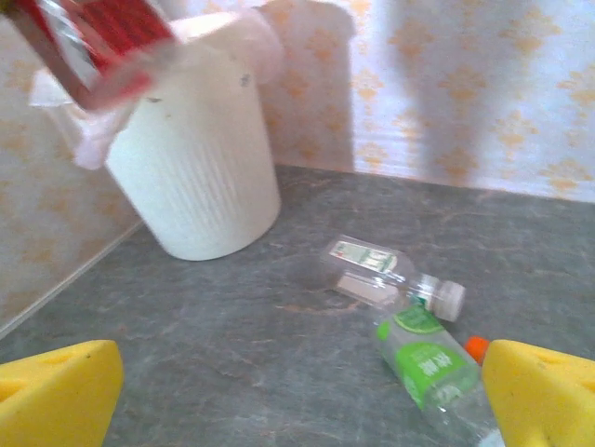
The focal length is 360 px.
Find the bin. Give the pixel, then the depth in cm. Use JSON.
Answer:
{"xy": [195, 168], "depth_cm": 46.1}

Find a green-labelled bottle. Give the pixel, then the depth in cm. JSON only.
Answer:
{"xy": [428, 358], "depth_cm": 31.0}

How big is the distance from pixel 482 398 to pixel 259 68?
45.7 cm

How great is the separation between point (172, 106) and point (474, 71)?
0.388 metres

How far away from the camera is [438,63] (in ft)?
1.629

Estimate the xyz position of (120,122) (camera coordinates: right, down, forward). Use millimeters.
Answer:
(-201, -109, 401)

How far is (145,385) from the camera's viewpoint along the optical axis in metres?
0.413

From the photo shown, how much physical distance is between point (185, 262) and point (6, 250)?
0.306 meters

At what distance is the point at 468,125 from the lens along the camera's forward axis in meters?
0.524

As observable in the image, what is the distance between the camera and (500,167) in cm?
53.4

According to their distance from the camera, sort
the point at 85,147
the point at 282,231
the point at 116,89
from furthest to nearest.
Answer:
1. the point at 282,231
2. the point at 85,147
3. the point at 116,89

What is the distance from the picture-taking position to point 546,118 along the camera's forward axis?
18.36 inches

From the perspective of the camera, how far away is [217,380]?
40.0cm

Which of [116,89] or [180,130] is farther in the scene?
[180,130]

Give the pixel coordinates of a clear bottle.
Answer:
(376,270)

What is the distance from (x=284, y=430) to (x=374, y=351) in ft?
0.393

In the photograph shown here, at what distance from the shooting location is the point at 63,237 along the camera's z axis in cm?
66.5

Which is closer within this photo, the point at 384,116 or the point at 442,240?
the point at 442,240

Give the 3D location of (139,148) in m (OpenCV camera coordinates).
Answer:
(-0.193, -0.086, 0.432)

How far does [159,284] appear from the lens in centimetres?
54.4

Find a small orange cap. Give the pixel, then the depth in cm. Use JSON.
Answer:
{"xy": [476, 347], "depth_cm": 33.4}
